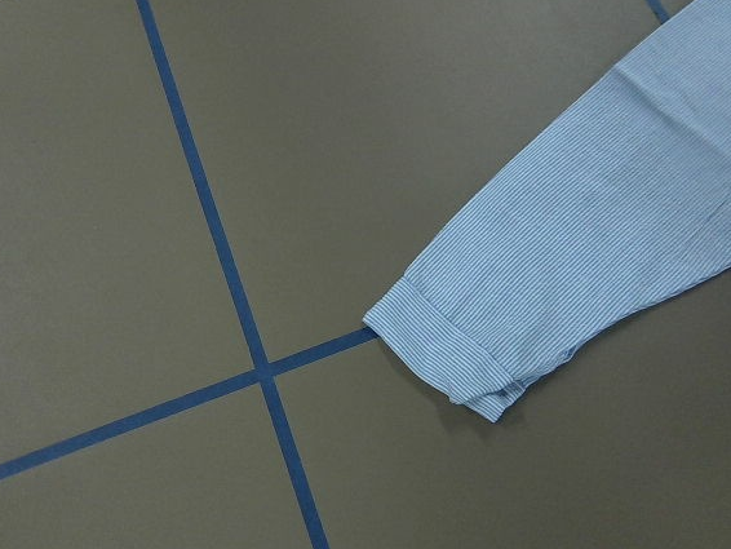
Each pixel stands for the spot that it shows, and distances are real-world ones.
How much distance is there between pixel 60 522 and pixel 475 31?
1.578 ft

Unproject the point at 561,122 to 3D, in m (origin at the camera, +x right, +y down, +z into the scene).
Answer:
(0.152, -0.119, 0.474)

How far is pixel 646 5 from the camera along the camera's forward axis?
0.507 metres

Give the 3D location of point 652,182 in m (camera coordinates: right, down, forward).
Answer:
(0.216, -0.069, 0.457)

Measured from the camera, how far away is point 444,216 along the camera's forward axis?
0.453 meters

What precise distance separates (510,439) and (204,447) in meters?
0.206

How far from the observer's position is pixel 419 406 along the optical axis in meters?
0.410

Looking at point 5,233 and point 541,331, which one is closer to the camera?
point 541,331

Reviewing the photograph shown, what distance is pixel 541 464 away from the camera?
398 mm

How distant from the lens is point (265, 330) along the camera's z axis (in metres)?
0.427

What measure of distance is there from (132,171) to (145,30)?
13.2cm

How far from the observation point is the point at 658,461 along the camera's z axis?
0.397 metres

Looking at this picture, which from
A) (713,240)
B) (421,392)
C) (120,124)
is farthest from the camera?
(120,124)

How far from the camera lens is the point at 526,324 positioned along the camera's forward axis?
422mm

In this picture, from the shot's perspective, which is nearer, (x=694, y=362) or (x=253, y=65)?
(x=694, y=362)

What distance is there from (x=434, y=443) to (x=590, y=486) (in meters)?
0.104

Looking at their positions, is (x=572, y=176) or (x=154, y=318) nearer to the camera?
(x=154, y=318)

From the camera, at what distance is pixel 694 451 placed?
39.9 centimetres

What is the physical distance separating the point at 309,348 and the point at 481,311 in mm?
124

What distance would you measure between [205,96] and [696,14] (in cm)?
40.8

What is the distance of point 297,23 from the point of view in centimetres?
50.6

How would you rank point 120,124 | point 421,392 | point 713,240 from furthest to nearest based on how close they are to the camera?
point 120,124 > point 713,240 > point 421,392

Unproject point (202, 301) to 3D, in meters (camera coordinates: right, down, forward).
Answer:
(-0.119, 0.020, 0.434)
